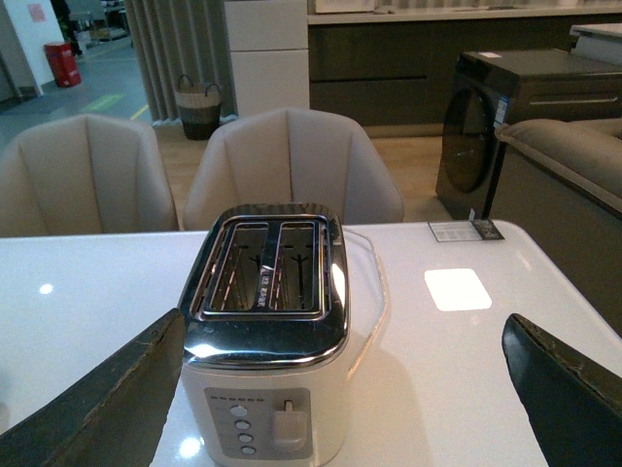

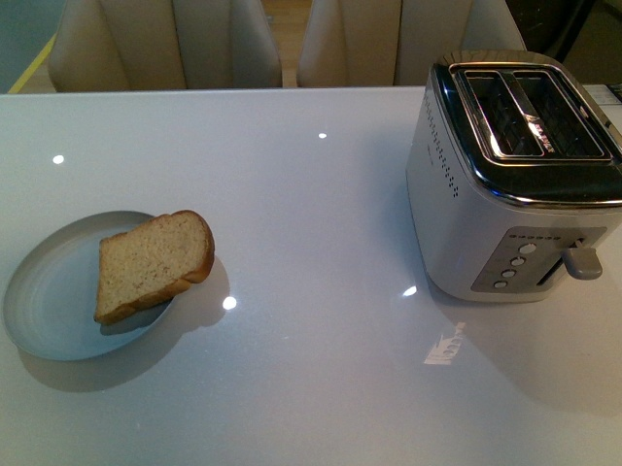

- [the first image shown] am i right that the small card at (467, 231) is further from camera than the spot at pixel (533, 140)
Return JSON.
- {"answer": false}
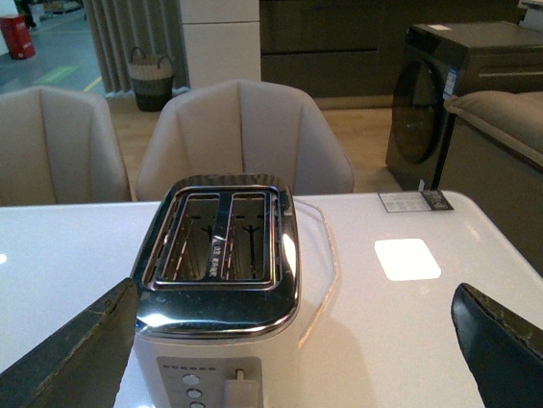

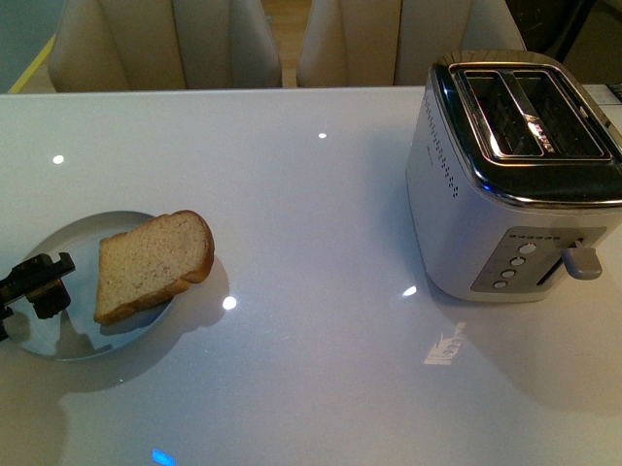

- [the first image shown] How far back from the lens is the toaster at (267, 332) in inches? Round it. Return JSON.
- {"answer_in": 12}
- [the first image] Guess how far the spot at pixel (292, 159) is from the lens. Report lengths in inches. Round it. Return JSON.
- {"answer_in": 37}
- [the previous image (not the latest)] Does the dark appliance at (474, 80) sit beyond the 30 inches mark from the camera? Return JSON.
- {"answer": true}
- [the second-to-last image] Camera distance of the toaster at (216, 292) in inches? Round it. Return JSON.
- {"answer_in": 12}
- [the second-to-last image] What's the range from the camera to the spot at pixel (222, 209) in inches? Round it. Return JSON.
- {"answer_in": 16}
